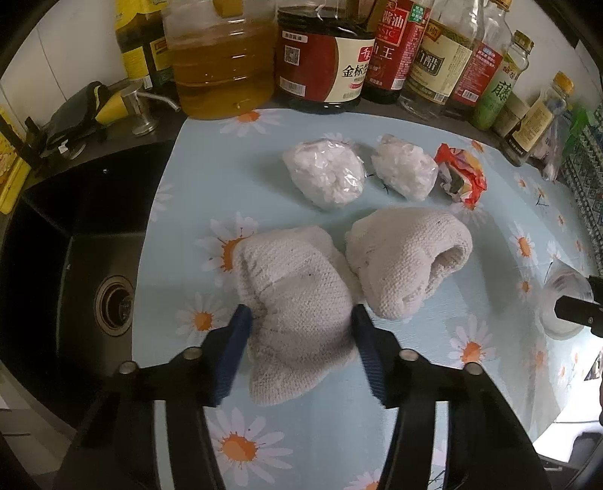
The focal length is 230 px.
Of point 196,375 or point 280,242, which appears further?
point 280,242

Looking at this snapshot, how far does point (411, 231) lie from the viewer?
104 mm

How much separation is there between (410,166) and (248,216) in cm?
12.7

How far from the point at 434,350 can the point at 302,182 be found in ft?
0.499

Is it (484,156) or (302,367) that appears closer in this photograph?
(302,367)

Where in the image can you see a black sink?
(75, 264)

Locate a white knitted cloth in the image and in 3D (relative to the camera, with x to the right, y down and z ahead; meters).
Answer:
[298, 294], at (-0.002, 0.019, 0.103)

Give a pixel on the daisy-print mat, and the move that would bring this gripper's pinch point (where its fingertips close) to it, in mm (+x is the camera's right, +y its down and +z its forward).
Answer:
[332,434], offset (19, 82, -15)

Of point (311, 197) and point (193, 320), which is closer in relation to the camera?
point (193, 320)

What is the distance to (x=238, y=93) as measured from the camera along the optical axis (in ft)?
0.629

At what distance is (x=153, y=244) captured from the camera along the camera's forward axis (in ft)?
0.496

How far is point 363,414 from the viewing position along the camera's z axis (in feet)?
0.398

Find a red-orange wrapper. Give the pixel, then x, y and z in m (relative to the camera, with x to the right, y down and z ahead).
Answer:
[460,173], at (0.137, -0.068, 0.160)

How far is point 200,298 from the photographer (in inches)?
5.60

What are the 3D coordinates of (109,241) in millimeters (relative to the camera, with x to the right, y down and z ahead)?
(-377, -20, 340)

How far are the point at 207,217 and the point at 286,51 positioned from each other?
0.570 feet

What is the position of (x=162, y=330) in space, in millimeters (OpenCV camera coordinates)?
(-95, 53, 130)

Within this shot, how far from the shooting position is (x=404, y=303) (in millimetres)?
98

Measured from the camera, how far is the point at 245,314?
4.15 inches

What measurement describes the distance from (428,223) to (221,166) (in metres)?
0.166

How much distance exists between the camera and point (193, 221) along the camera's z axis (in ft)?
0.531
